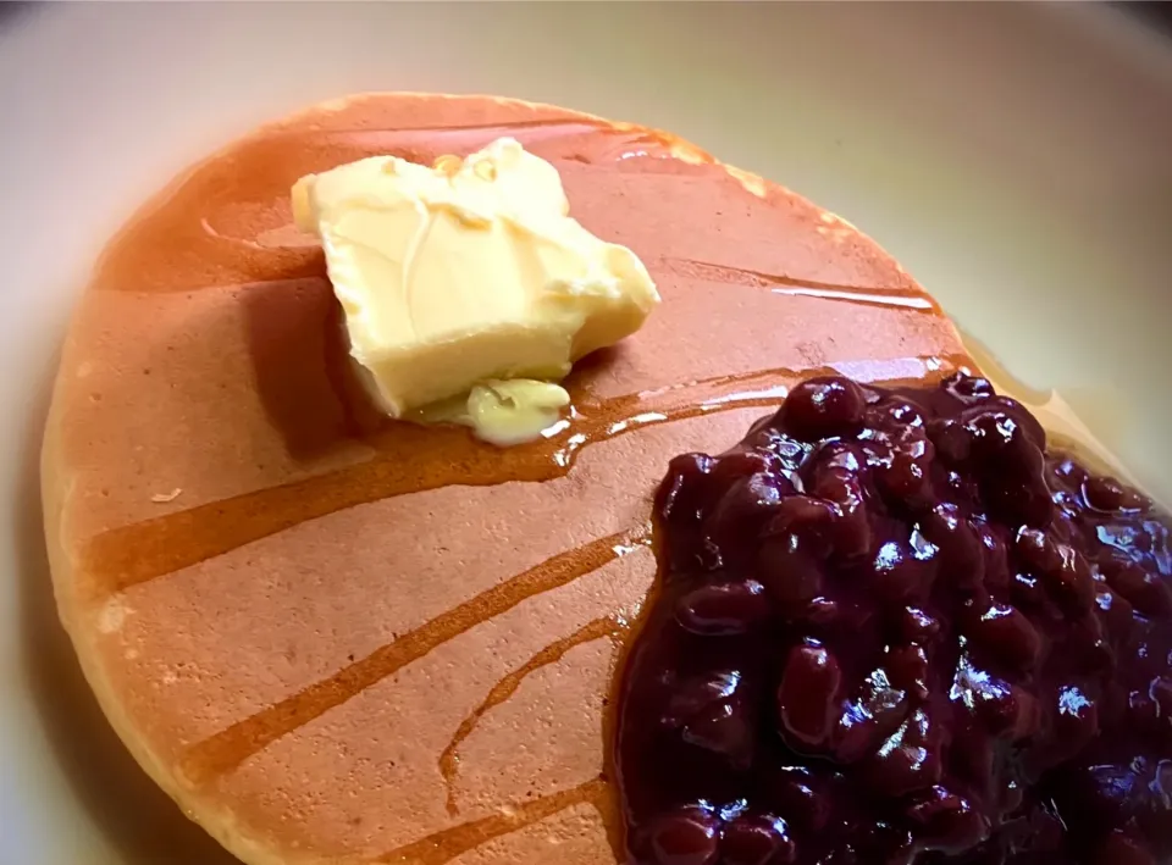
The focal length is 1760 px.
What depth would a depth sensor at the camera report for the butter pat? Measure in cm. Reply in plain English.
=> Seen from the camera, the butter pat lies at a depth of 19.2 cm.
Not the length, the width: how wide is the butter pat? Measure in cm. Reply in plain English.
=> Side to side, the width of the butter pat is about 3.3 cm.
